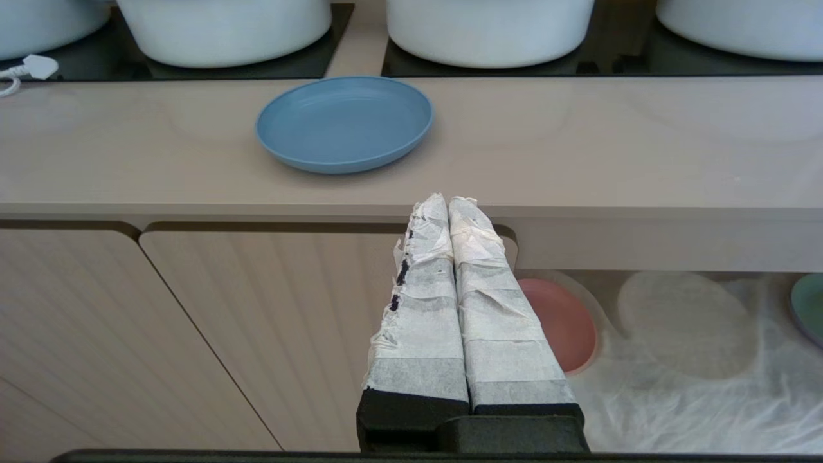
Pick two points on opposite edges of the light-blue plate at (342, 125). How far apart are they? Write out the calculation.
Actual span ≈ 19.7 cm
Edge pixels: (254, 132), (434, 119)
Span in the image = √((434 − 254)² + (132 − 119)²) = 180 px
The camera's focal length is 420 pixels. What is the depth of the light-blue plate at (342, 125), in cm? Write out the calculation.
Depth = focal length × actual span ÷ span in the image = 420 × 19.7 ÷ 180 = 46.0 cm
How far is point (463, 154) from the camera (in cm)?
46.1
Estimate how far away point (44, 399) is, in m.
0.75
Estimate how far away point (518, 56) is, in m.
0.58
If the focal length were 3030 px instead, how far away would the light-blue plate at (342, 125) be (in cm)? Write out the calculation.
Depth = focal length × actual span ÷ span in the image = 3030 × 19.7 ÷ 180 = 331.6 cm
